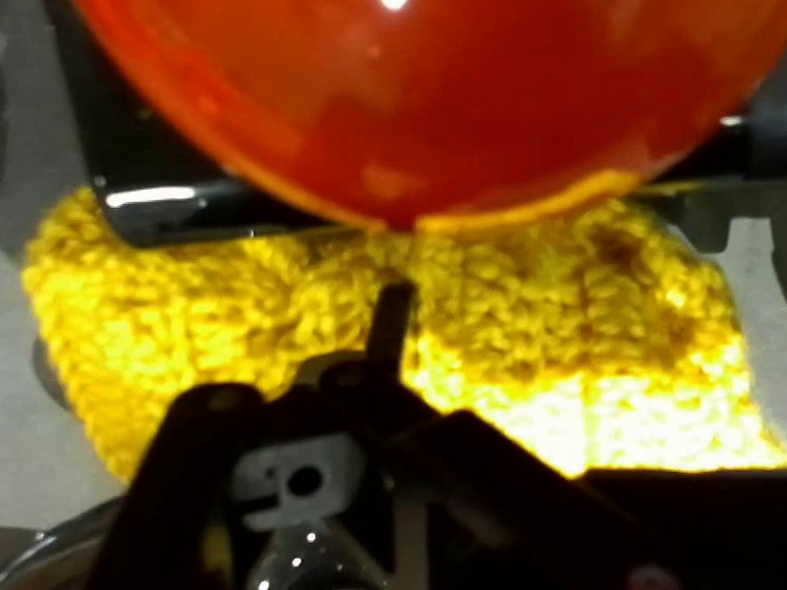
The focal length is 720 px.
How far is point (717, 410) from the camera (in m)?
0.155
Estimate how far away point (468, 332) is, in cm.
14.5
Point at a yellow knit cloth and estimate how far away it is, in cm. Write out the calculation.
Position in the image: (576, 341)
Endpoints: (41, 334), (736, 327)
Size in pixels = sqrt((736 - 41)**2 + (334 - 327)**2) = 695 px
True size ~ 15.0 cm
Depth = focal length * true size / size in pixels = 720 * 15.0 / 695 = 15.5 cm
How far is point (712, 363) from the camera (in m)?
0.155
